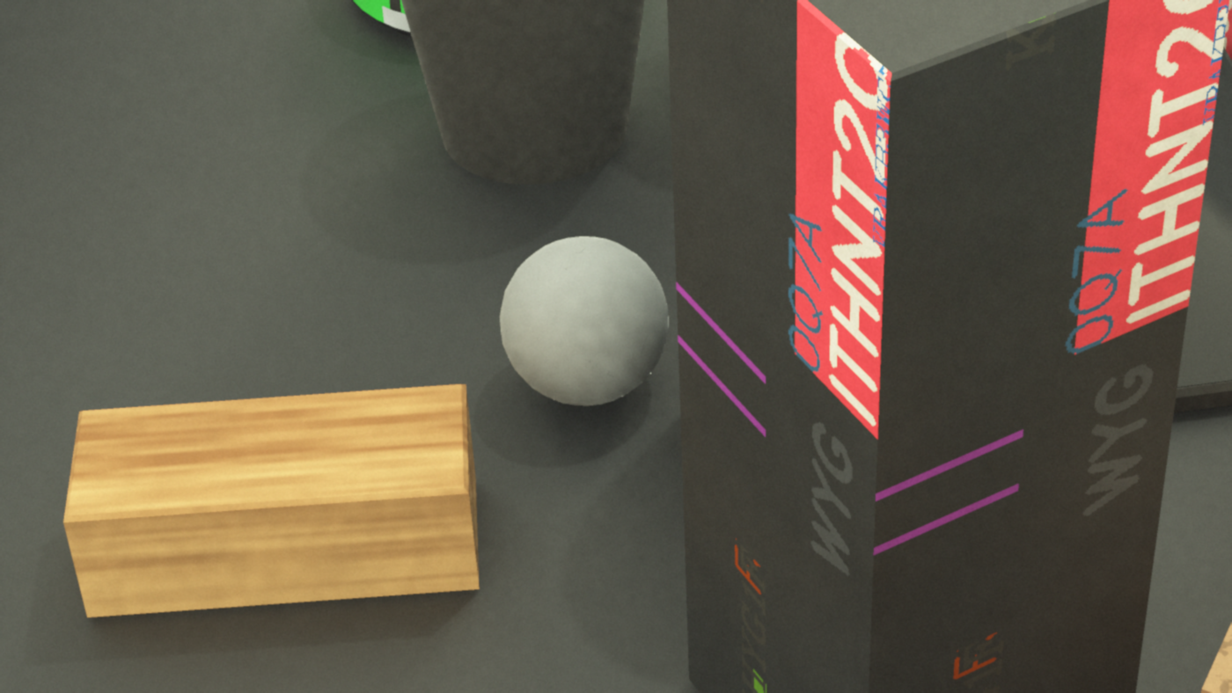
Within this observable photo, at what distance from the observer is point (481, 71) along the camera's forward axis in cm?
70.6

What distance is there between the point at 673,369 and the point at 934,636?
18.5cm

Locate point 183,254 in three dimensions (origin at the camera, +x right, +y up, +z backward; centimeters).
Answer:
(-12.0, 2.5, -71.9)

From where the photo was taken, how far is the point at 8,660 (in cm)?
60.5

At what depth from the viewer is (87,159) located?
754 millimetres

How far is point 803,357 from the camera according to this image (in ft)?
1.553

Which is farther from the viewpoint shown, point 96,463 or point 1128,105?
point 96,463

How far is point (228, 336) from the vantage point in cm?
69.1

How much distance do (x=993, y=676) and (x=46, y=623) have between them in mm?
230

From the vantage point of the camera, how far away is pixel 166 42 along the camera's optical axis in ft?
2.621

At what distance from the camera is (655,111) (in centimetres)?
76.1

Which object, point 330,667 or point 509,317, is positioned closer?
point 330,667

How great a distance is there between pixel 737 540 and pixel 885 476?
75mm

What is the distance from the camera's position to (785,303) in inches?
18.59

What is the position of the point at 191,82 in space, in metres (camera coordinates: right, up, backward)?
(-0.128, 0.080, -0.782)

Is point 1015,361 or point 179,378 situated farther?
point 179,378
